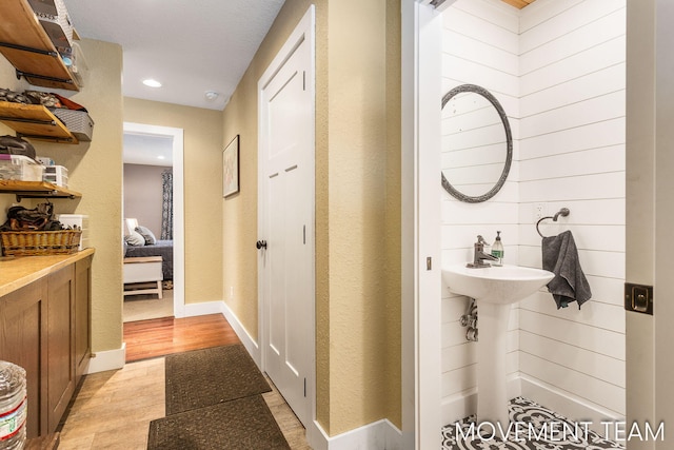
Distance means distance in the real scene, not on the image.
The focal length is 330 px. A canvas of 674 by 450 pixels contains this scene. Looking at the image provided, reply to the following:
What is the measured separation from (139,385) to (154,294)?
310 cm

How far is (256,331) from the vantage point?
2.67 meters

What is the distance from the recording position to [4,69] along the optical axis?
1885 mm

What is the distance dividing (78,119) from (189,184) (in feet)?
5.51

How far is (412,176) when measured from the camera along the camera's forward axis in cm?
144

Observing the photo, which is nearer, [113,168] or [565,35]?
[565,35]

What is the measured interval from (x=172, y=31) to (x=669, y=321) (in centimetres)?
299

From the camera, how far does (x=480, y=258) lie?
184 centimetres

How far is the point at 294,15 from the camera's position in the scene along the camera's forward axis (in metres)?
1.90

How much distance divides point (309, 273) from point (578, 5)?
2.16 m

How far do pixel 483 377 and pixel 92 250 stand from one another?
2.70m

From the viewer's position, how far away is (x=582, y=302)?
5.89ft

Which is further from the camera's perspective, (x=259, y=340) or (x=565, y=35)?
(x=259, y=340)

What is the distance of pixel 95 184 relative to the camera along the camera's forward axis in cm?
250

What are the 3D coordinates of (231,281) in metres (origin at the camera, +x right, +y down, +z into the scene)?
(-1.17, 0.63, 3.62)

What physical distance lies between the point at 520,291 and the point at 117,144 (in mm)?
2936

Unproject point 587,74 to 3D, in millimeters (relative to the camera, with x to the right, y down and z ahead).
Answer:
(1409, -849, 1846)

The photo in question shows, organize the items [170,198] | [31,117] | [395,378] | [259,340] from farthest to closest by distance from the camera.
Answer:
[170,198] > [259,340] > [31,117] > [395,378]

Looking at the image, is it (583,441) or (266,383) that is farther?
(266,383)

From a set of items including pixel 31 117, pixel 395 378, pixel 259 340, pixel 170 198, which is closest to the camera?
pixel 395 378

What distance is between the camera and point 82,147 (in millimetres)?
2465

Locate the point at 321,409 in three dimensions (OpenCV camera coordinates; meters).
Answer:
(-0.07, 0.88, 1.57)

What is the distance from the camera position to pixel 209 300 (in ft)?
13.1
